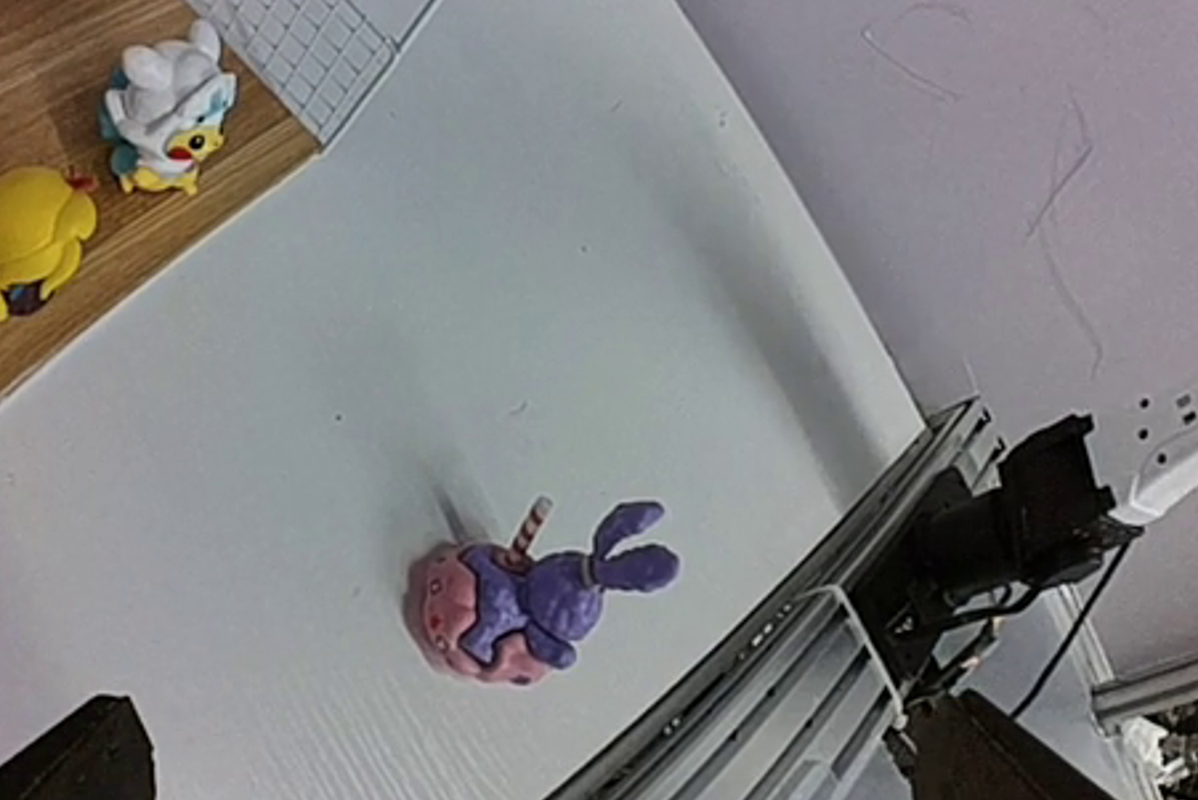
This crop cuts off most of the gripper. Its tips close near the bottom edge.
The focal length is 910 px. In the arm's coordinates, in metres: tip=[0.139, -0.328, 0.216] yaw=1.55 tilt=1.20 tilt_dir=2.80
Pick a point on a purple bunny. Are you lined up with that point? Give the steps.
Purple bunny: pixel (548, 601)
Where the gripper would land if lowered vertically: (97, 791)
Gap right in the picture ~ 0.137 m
Gap up in the picture ~ 0.087 m
Picture right, in the arm's axes = (cos(yaw), sin(yaw)) = (cos(1.55), sin(1.55)) = (0.021, 1.000)
Picture up, in the arm's axes = (-sin(yaw), cos(yaw)) = (-1.000, 0.021)
Move = gap right * picture right + gap up * picture up = 0.137 * (0.021, 1.000) + 0.087 * (-1.000, 0.021) = (-0.084, 0.139) m
Target = tip + move = (0.139, -0.328) + (-0.084, 0.139) = (0.055, -0.189) m
Length of the move = sqrt((-0.084)**2 + 0.139**2) = 0.162 m
Lined up (within 0.02 m)? 0.162 >= 0.02, so no
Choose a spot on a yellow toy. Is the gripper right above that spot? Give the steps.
Yellow toy: pixel (35, 211)
Where the gripper would land if lowered vertically: (97, 791)
Gap right in the picture ~ -0.071 m
Gap up in the picture ~ 0.150 m
Picture right, in the arm's axes = (cos(yaw), sin(yaw)) = (cos(1.55), sin(1.55)) = (0.021, 1.000)
Picture up, in the arm's axes = (-sin(yaw), cos(yaw)) = (-1.000, 0.021)
Move = gap right * picture right + gap up * picture up = -0.071 * (0.021, 1.000) + 0.150 * (-1.000, 0.021) = (-0.151, -0.068) m
Target = tip + move = (0.139, -0.328) + (-0.151, -0.068) = (-0.012, -0.396) m
Length of the move = sqrt((-0.151)**2 + (-0.068)**2) = 0.166 m
Lined up (within 0.02 m)? 0.166 >= 0.02, so no
